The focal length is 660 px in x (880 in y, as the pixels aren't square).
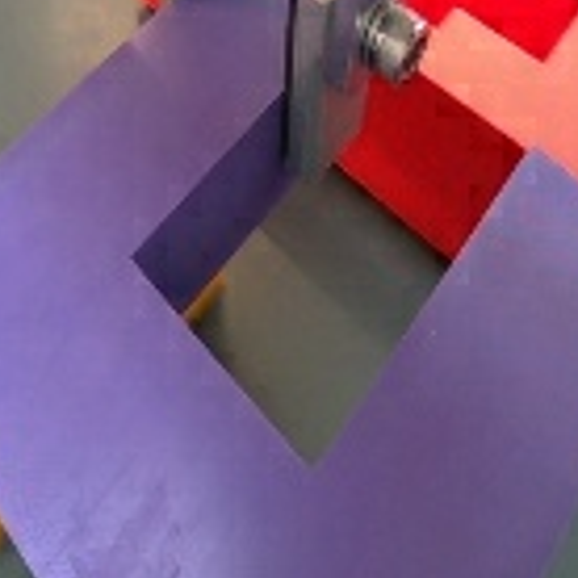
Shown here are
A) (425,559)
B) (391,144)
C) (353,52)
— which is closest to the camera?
(425,559)

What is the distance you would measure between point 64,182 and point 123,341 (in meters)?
0.030

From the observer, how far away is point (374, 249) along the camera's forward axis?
9.52 inches

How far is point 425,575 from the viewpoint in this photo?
0.333ft

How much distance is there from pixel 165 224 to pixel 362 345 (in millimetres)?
114

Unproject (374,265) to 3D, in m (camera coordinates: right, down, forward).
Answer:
(0.030, -0.007, 0.239)

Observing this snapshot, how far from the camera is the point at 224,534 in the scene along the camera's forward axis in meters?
0.100

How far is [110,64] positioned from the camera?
0.451ft

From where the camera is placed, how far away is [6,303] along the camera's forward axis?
112mm

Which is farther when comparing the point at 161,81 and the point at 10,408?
the point at 161,81

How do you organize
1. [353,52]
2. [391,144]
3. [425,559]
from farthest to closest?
1. [391,144]
2. [353,52]
3. [425,559]

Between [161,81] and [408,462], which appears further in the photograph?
[161,81]

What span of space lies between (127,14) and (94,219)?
191 mm

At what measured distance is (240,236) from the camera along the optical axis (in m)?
0.150

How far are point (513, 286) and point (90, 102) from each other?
0.287 ft

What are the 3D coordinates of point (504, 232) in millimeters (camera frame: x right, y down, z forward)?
(40, -8, 127)

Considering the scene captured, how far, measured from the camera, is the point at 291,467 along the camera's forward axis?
10.6cm

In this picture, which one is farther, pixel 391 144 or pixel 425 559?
pixel 391 144

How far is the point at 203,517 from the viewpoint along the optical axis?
10.1 cm

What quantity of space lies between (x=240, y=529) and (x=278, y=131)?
0.068 meters

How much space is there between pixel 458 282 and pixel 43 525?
0.077m

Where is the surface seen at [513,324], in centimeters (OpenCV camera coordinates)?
(3.9, 0.4, 11.9)

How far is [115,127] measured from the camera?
0.428 ft
